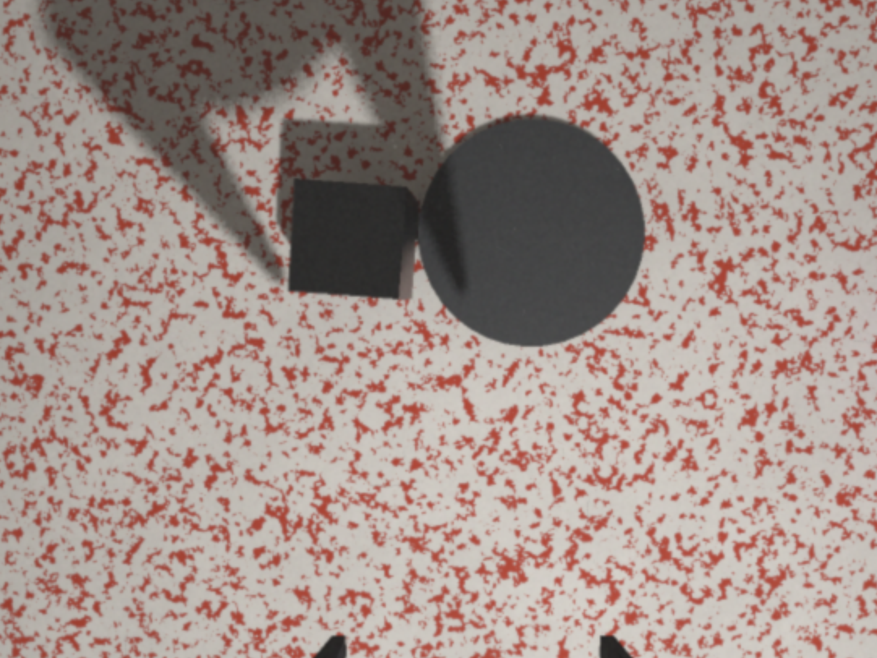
Quick one: gripper-relative move to the coaster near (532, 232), all three components?
Answer:
Go 1.0 in right, 4.3 in up and 4.9 in forward.
Q: fingertip offset to the cube near (352, 239) in gripper frame?
Answer:
Estimate: 1.7 in left, 4.1 in up and 3.5 in forward.
how far to the surface at (542, 115) from the fingertips
Answer:
About 8.2 in straight-line.
